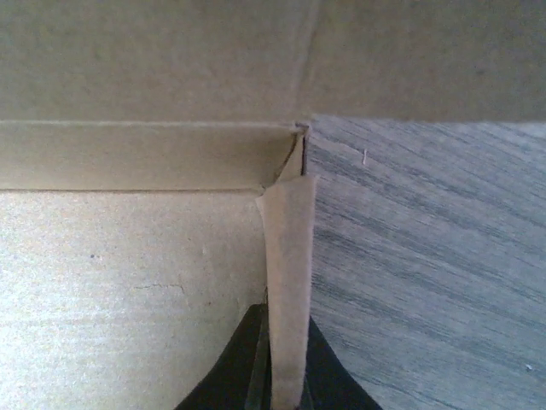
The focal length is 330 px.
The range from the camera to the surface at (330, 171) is 10.7 cm.
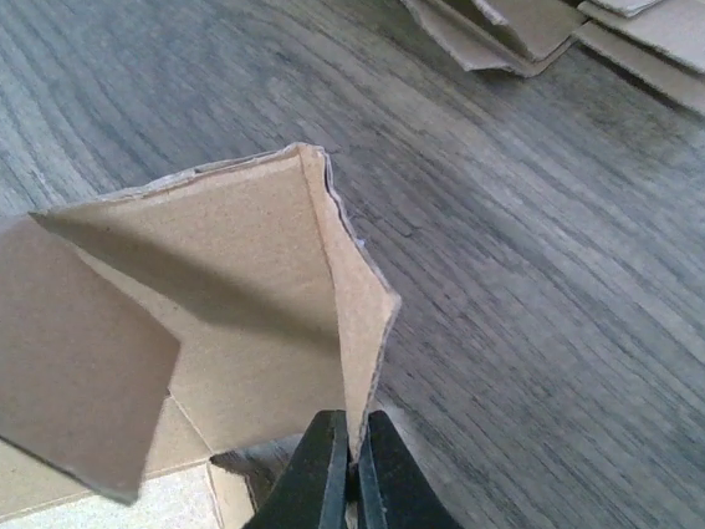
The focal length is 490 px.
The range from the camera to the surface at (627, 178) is 18.0 cm.
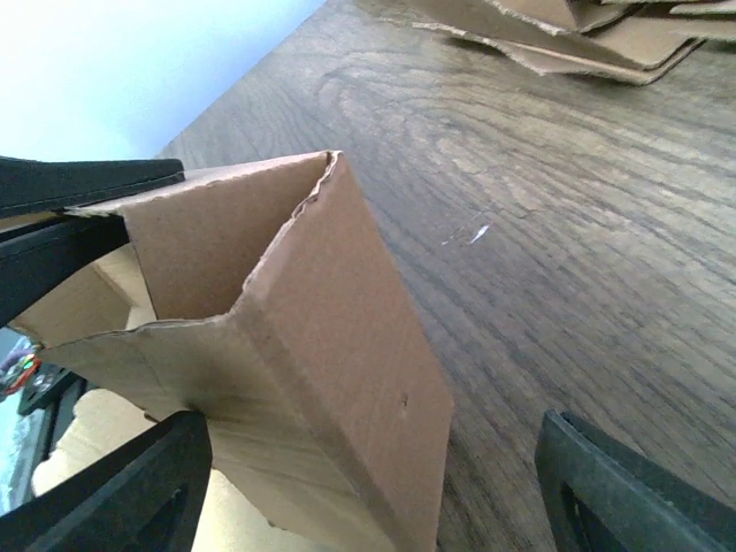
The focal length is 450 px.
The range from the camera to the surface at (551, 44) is 19.1 cm.
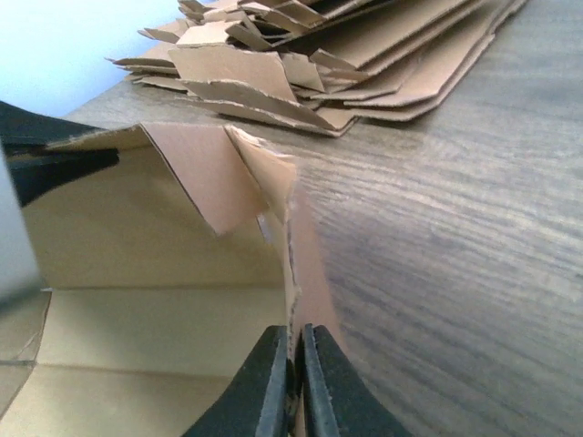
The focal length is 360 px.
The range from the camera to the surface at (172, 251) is 19.0 cm.
